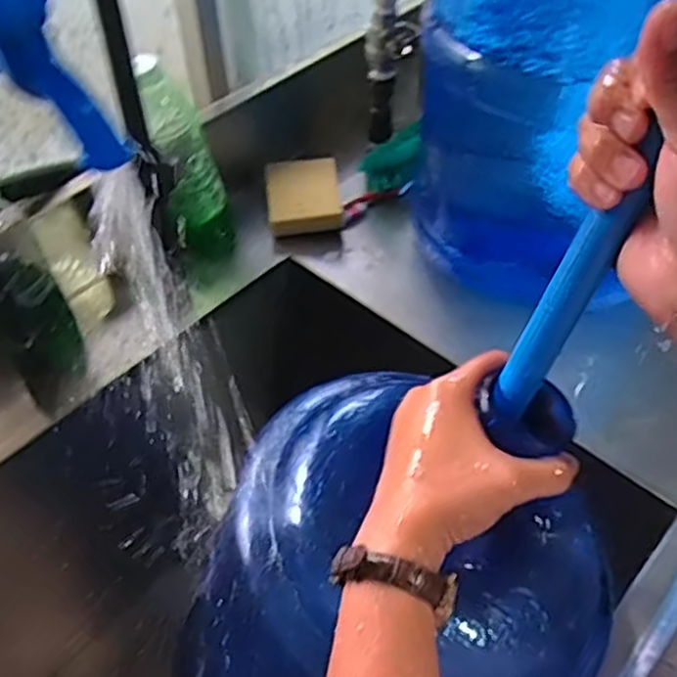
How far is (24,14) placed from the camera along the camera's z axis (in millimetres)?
262

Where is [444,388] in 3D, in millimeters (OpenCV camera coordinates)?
(56, 27, 374)

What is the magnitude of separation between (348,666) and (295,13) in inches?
30.03

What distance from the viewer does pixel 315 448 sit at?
44.2 centimetres

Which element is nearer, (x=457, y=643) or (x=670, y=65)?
(x=670, y=65)

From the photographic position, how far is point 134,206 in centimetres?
31.0

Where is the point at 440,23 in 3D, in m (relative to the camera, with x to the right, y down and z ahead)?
(0.078, -0.239, 0.540)

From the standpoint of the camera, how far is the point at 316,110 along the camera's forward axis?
965mm

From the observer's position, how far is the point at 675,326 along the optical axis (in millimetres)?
292

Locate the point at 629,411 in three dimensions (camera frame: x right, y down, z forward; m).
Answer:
(0.242, 0.060, 0.589)

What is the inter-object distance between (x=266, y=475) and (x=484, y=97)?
0.316m

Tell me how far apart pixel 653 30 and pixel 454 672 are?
0.329m

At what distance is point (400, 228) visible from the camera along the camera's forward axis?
77.5 centimetres

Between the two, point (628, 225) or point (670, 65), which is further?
point (628, 225)

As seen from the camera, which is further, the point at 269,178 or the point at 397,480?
the point at 269,178

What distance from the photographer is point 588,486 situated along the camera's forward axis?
0.570 meters

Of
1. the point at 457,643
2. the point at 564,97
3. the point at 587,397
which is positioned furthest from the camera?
the point at 587,397

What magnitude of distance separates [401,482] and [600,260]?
0.143 meters

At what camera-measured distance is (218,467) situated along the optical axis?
1.357 ft

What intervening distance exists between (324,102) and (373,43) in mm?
230

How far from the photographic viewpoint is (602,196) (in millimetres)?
297

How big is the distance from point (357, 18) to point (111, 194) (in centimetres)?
74.1

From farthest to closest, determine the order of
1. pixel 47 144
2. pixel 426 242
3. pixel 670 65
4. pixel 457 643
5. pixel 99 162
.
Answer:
pixel 47 144 > pixel 426 242 > pixel 457 643 > pixel 99 162 > pixel 670 65
